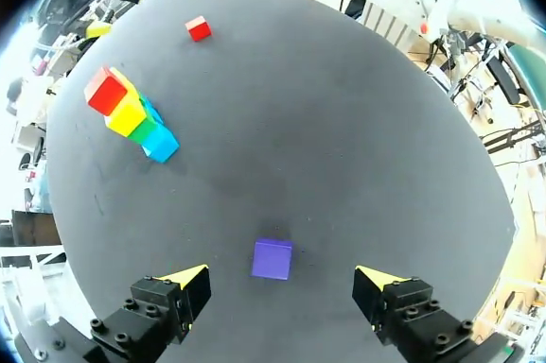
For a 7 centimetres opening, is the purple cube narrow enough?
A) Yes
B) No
A
